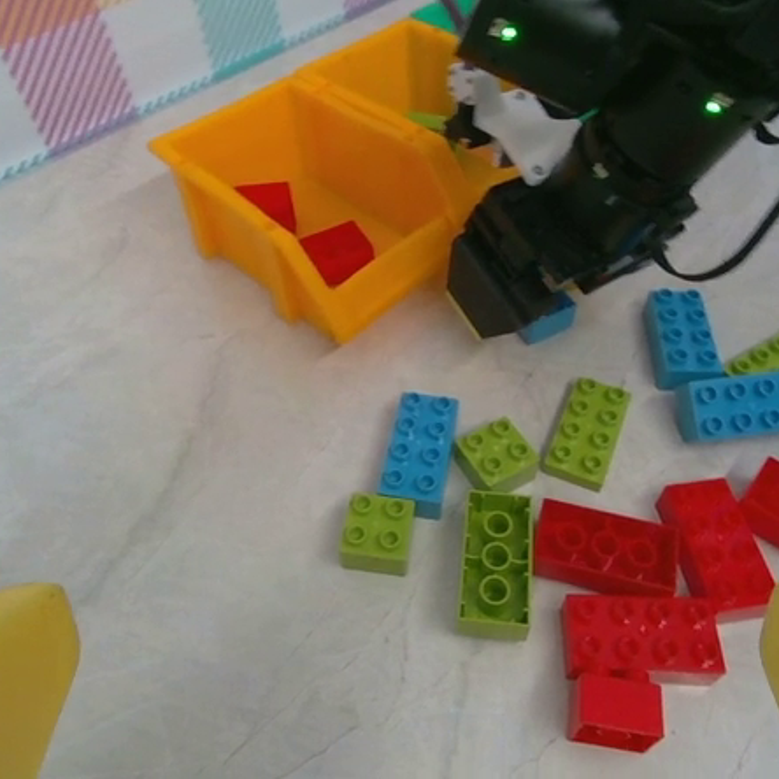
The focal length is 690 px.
- If the photo is rotated 90 degrees clockwise, which ends up farther left: the small blue lego at pixel (x=681, y=344) or the blue brick at pixel (x=416, y=462)? Answer in JSON.
- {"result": "the blue brick"}
- Suppose you stand behind the camera facing the same way. Which shoulder, right or left, is the small blue lego at pixel (x=681, y=344) farther from? Answer in JSON.
- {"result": "left"}
- If one person said the small blue lego at pixel (x=681, y=344) is left of the blue brick at pixel (x=416, y=462) and another said the blue brick at pixel (x=416, y=462) is left of the small blue lego at pixel (x=681, y=344), which claim would be wrong, the first claim or the second claim? Answer in JSON.
- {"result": "the first claim"}
- If you pan a magnifier downward starting at the photo's top edge, which of the small blue lego at pixel (x=681, y=344) or the lime green lego at pixel (x=495, y=607) does it pass over first? Answer in JSON.
- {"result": "the small blue lego"}
